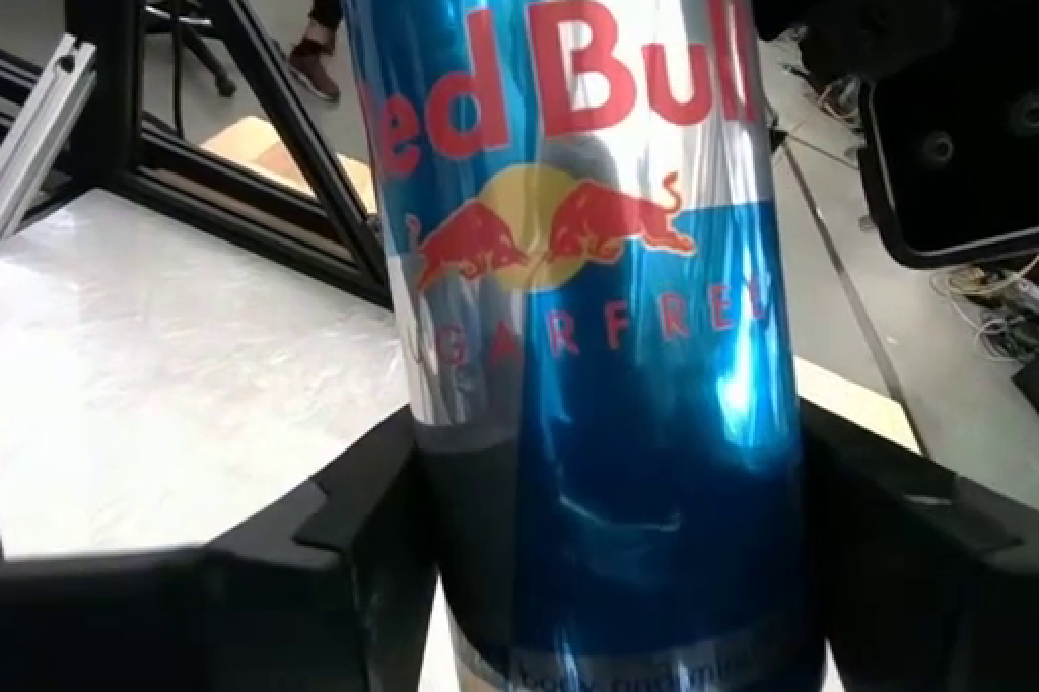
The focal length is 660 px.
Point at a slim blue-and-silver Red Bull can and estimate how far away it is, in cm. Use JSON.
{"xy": [587, 307], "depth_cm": 7.3}
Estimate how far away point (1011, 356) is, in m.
3.498
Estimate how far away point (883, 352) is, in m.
2.945
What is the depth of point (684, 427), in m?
0.074
